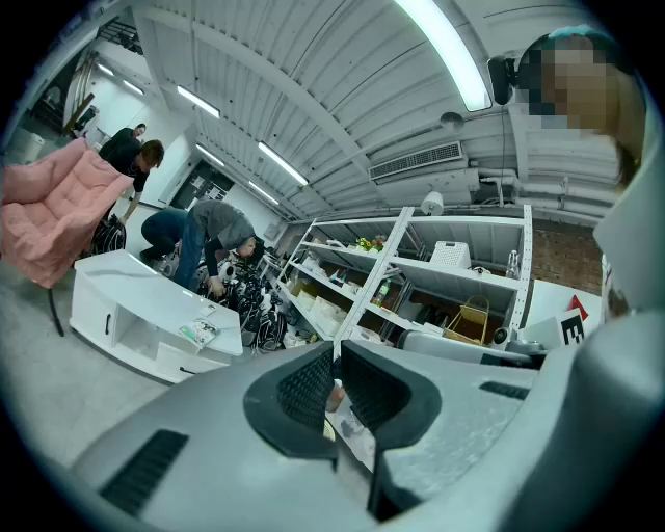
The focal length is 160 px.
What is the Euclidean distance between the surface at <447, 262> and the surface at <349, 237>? about 5.8 ft
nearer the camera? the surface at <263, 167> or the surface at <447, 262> the surface at <447, 262>
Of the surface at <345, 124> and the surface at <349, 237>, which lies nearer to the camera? the surface at <345, 124>
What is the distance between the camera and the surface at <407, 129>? about 4.1 ft
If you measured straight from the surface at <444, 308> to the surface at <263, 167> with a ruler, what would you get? about 17.1 ft
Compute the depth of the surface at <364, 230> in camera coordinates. about 6.7 ft
